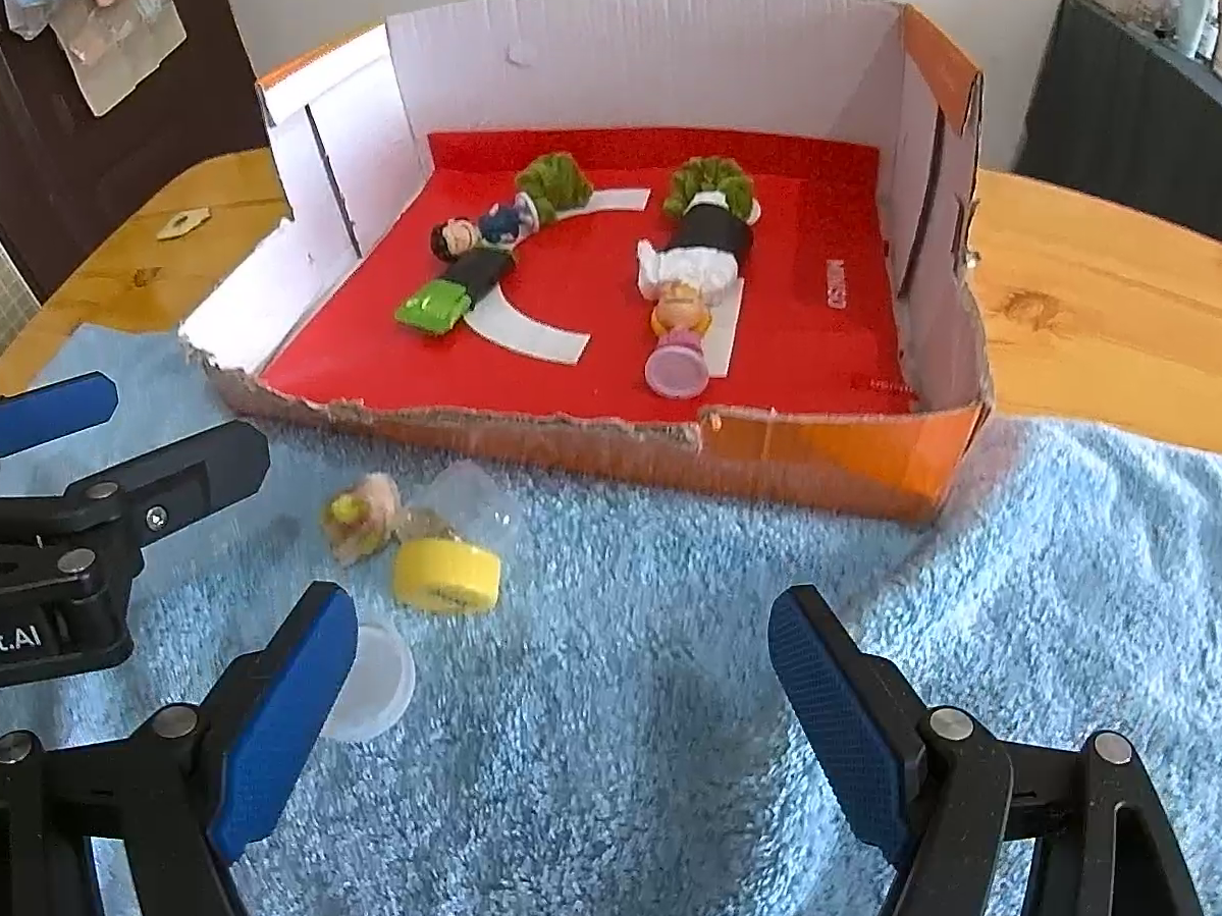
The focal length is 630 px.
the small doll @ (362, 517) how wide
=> 0.8 inches.
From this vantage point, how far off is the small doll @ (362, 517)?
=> 7.1 inches.
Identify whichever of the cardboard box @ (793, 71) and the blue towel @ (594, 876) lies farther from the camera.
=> The cardboard box.
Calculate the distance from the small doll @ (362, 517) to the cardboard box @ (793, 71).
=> 10.7 inches.
